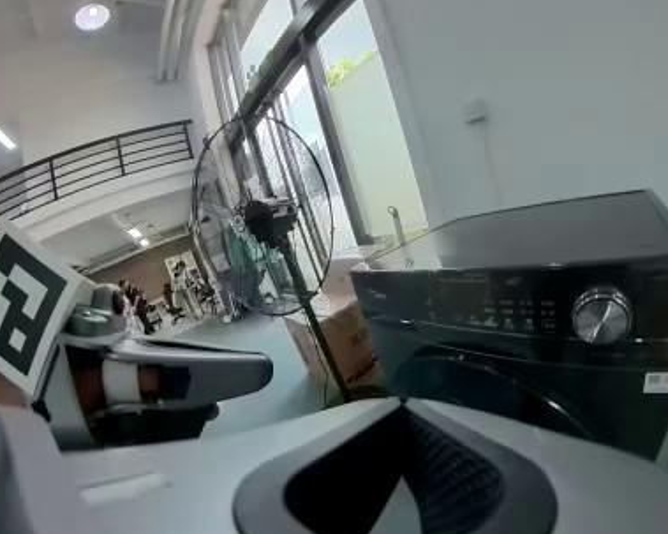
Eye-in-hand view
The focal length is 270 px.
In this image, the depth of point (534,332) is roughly 26 cm.
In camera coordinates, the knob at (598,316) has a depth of 18 cm.
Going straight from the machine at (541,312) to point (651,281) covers 13 cm.
